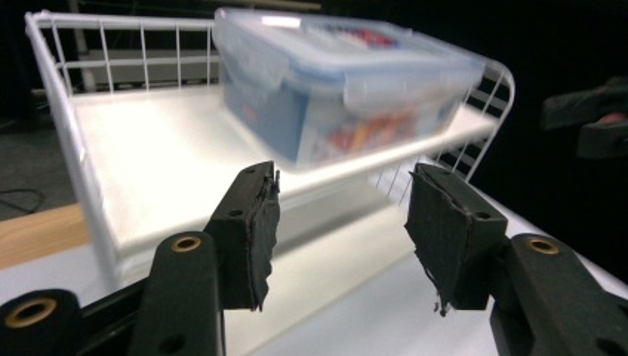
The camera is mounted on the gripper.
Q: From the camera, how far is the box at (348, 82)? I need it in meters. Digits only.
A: 0.183
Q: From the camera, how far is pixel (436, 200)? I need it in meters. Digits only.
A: 0.087
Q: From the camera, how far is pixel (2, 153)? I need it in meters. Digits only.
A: 1.425
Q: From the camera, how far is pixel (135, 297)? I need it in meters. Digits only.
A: 0.063
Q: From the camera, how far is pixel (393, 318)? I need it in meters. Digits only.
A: 0.358
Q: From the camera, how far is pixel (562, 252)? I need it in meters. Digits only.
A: 0.065
